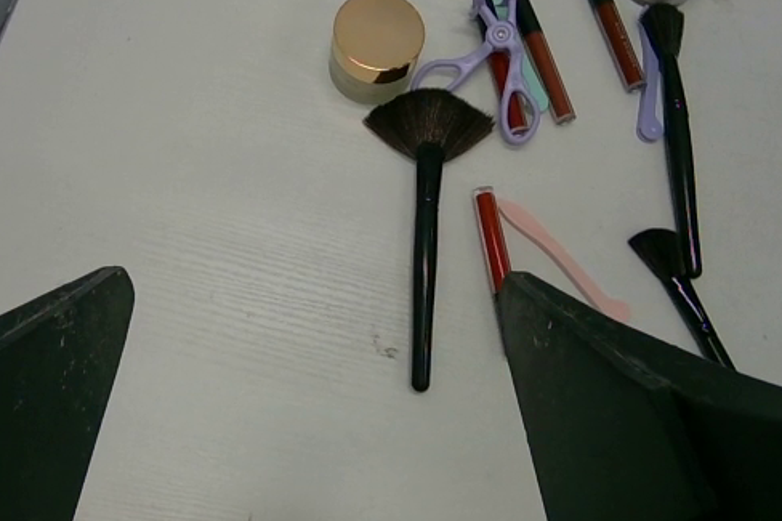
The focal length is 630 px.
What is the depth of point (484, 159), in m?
0.400
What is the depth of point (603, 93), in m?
0.419
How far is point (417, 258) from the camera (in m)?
0.370
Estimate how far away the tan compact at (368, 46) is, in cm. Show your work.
Actual size ≈ 5.2 cm
Edges: (331, 42), (419, 52)
Size in pixels = √((419 − 331)² + (52 − 42)²) = 89 px
Depth = focal length × actual size / size in pixels = 630 × 5.2 / 89 = 36.8 cm
